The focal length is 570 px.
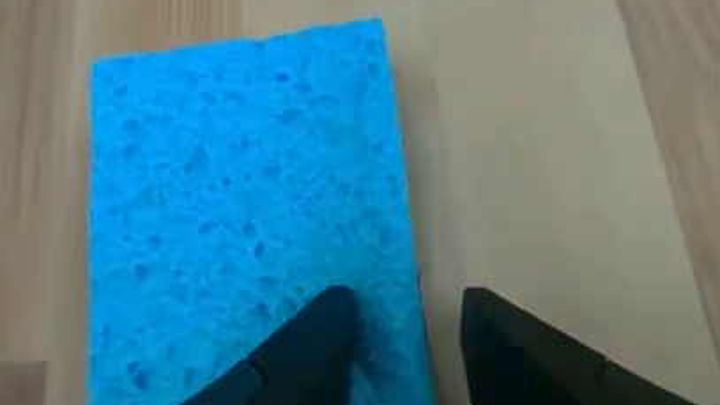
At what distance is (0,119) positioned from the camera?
0.117 metres

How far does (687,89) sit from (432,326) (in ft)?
0.208

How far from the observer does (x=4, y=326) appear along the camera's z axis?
104 millimetres

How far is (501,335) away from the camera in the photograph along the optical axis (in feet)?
0.274

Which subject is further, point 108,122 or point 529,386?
point 108,122

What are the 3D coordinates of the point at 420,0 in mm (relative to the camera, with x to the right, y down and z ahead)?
(12, -40, 115)

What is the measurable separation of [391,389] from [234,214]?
0.039 metres

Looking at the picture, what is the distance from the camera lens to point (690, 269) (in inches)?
3.74

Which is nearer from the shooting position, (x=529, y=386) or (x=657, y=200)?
(x=529, y=386)

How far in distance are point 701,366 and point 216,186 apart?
0.085 meters

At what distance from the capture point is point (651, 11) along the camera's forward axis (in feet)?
0.358

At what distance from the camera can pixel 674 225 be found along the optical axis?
9.7cm

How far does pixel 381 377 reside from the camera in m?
0.089

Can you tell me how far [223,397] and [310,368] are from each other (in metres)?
0.012

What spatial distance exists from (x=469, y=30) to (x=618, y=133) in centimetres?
3.4

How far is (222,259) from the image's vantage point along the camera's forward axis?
96mm

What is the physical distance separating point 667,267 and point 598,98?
0.107 feet

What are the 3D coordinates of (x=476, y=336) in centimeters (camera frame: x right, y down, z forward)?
(1.9, 2.2, 9.3)

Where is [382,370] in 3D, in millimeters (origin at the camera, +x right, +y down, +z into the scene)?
(4, 26, 89)

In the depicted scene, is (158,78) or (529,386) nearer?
(529,386)

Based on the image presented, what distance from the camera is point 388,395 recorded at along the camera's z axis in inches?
3.47
